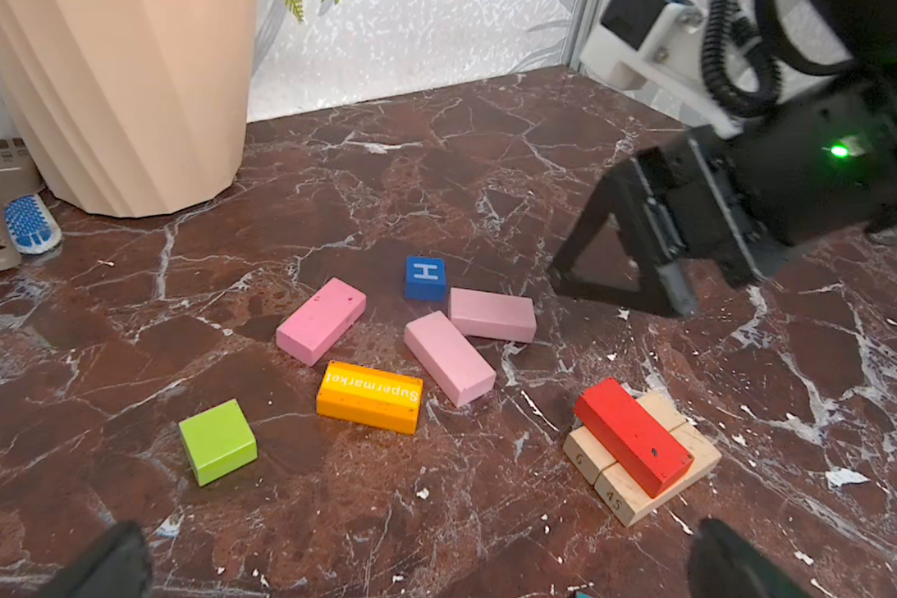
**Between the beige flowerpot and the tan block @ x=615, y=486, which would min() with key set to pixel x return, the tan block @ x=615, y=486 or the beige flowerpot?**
the beige flowerpot

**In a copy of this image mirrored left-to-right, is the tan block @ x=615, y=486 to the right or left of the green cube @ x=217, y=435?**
left

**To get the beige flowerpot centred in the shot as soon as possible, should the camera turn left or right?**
left

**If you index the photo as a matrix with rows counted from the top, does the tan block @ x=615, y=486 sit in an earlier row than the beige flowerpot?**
no

